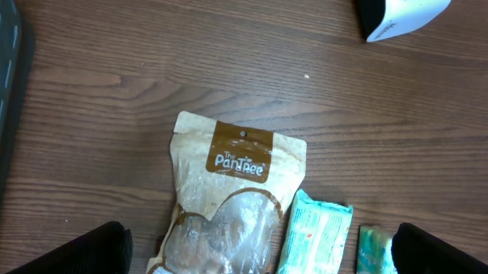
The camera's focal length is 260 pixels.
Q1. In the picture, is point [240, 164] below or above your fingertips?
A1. above

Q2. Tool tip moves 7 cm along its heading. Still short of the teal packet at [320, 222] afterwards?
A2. yes

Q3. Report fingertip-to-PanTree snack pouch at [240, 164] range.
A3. 19.2 cm

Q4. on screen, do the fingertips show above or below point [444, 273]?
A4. above

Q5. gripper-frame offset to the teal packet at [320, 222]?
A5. right 7.7 cm, then down 14.2 cm, then forward 16.3 cm

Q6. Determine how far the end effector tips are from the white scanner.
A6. 30.2 cm

